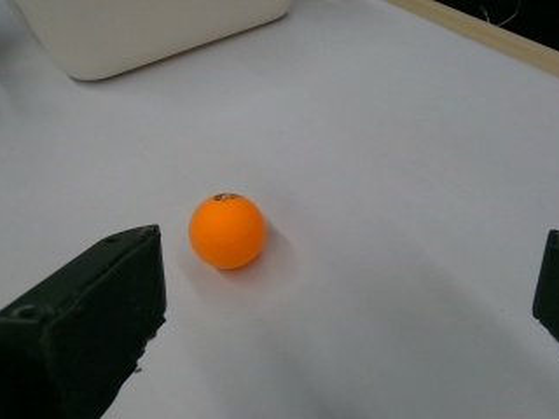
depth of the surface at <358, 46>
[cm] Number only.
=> 37.3
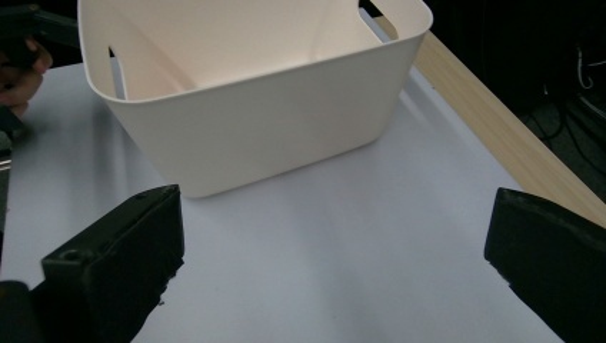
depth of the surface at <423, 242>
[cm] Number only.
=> 30.2
